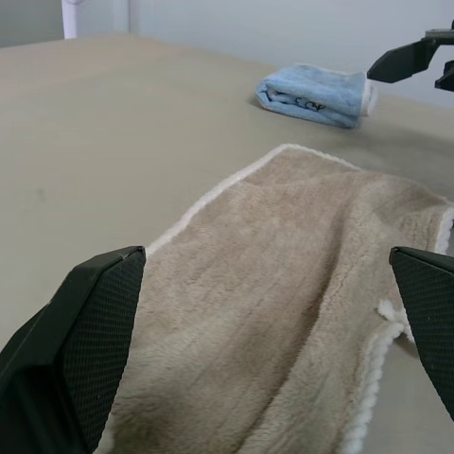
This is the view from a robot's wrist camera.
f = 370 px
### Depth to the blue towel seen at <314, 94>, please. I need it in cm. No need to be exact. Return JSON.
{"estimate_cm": 50}

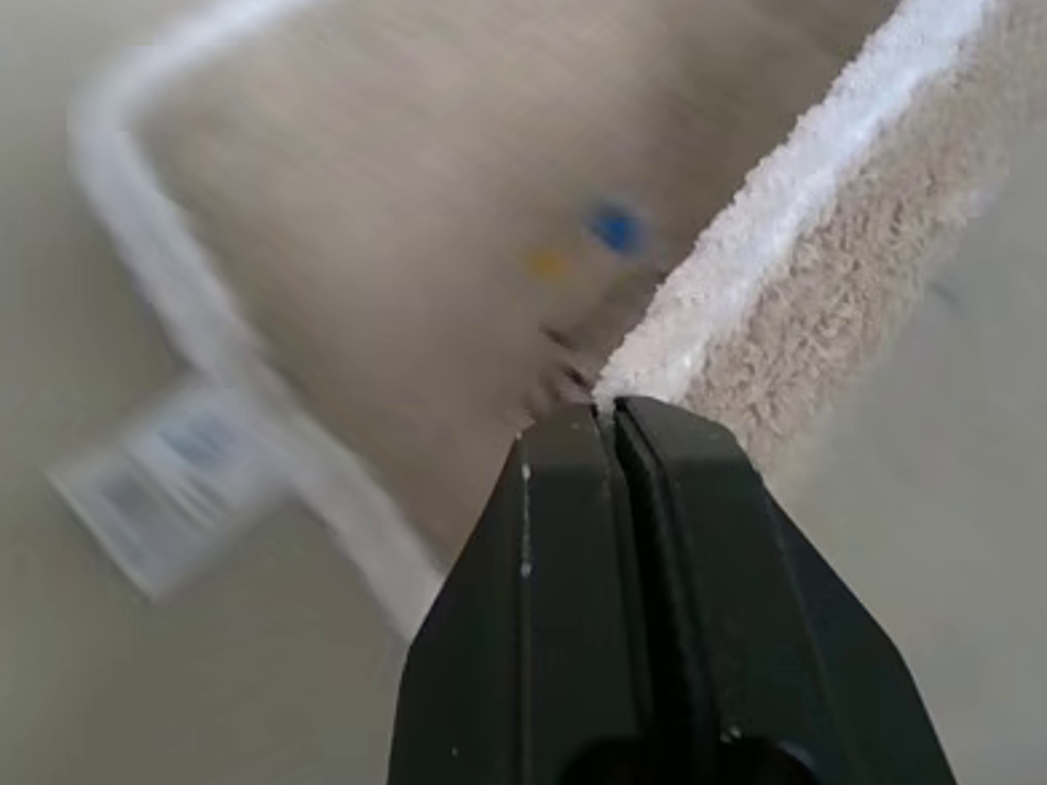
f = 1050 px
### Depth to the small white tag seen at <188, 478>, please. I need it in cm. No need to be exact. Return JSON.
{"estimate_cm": 18}

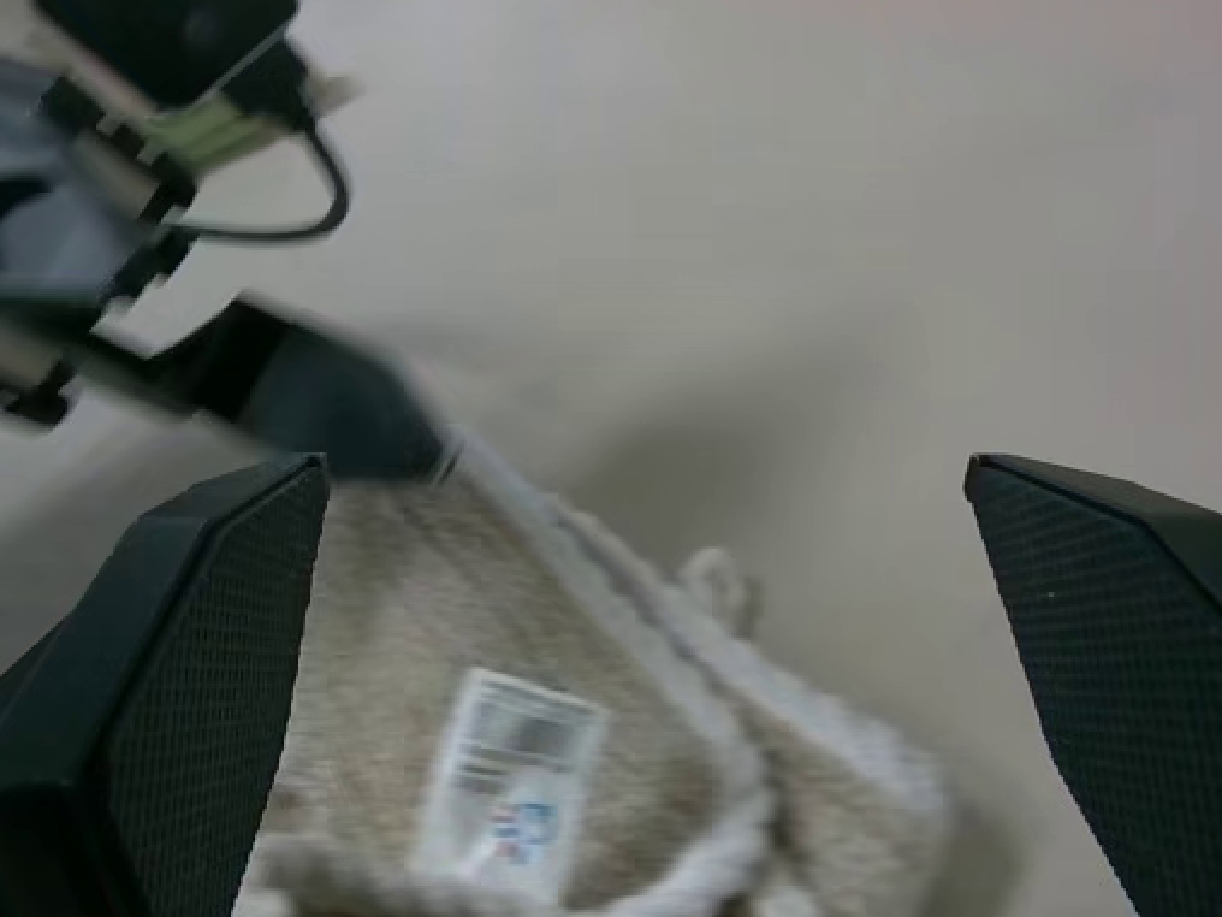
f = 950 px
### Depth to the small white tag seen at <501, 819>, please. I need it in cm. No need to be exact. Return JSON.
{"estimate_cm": 19}

